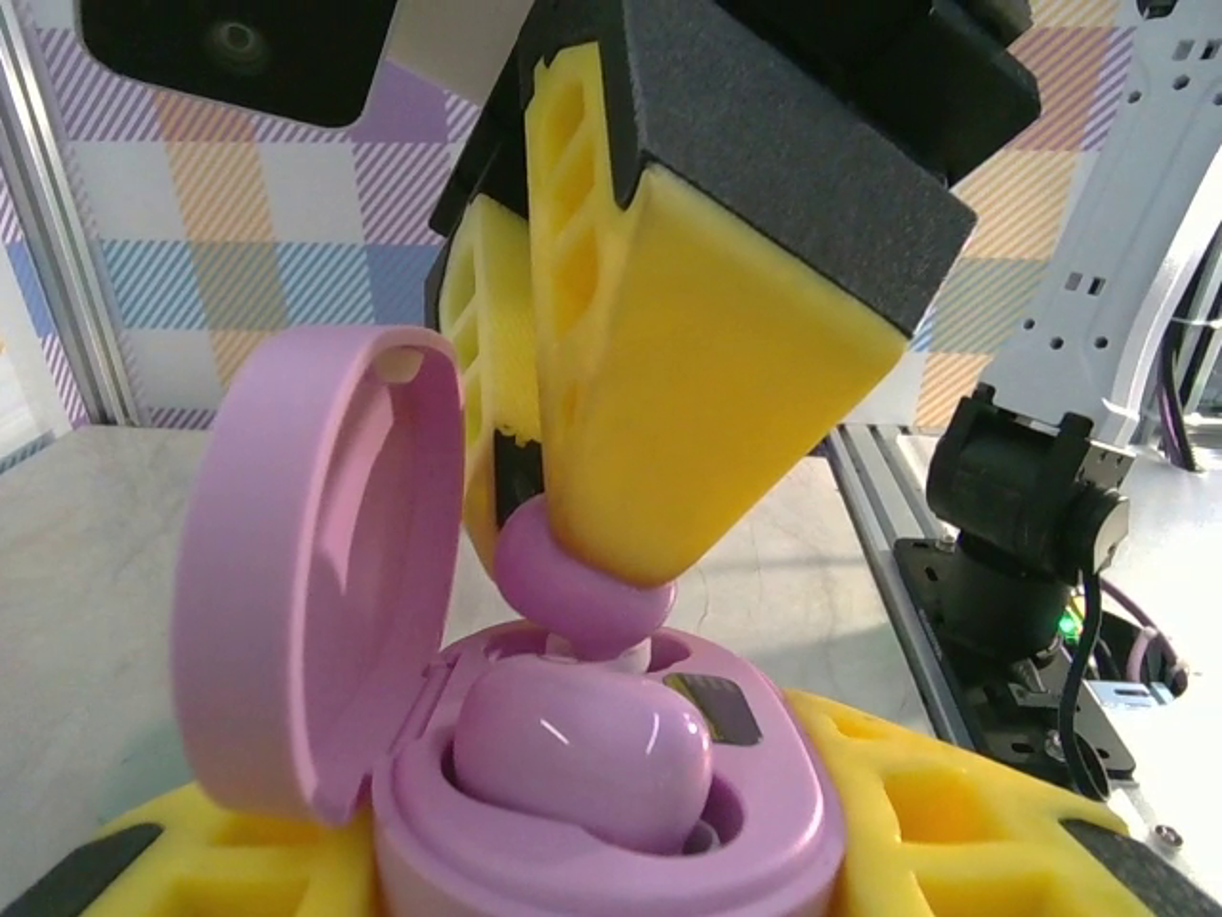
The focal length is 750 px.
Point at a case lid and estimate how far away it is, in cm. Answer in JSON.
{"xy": [337, 673], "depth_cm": 7.3}
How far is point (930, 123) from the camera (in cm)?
10.7
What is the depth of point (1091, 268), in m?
0.352
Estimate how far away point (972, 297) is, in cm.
67.0
